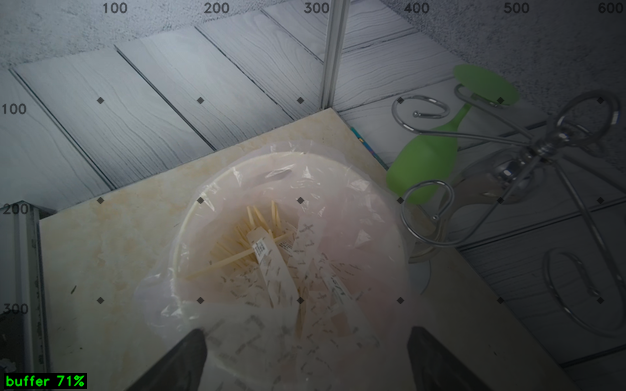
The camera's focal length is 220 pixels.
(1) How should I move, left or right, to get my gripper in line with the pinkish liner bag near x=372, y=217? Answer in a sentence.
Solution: I'd say right.
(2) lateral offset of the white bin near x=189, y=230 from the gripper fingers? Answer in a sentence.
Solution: I'd say 10.1 cm to the left.
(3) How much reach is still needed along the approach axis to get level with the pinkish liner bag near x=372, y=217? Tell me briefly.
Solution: 12.3 cm or so.
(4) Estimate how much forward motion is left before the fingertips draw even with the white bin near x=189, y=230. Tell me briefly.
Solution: Looks like 9.3 cm.
